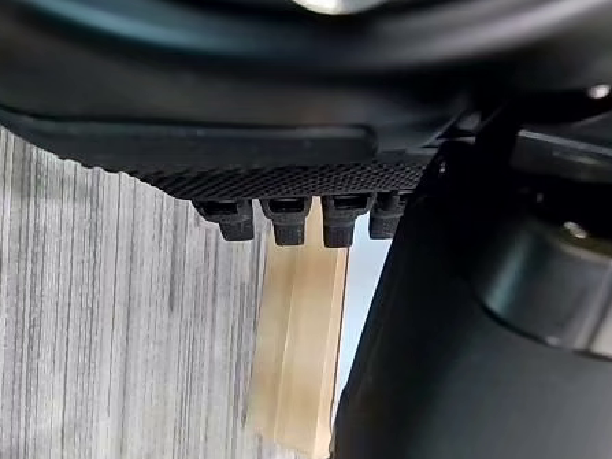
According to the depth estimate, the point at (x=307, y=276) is 778 mm from the camera.
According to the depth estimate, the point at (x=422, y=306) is 69 mm from the camera.
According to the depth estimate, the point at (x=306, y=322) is 771 mm from the camera.
